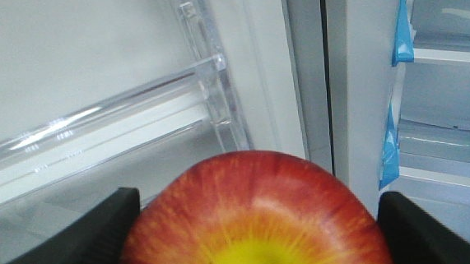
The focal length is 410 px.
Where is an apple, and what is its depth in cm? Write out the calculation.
Pixel: (256, 241)
Edge pixels: (126, 239), (383, 239)
Span in the image = 383 - 126 = 257 px
Real span: about 6.2 cm
Depth = focal length * real span / span in the image = 410 * 6.2 / 257 = 9.9 cm
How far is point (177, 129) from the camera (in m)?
0.23
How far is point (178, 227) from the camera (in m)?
0.09
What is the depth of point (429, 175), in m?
0.66
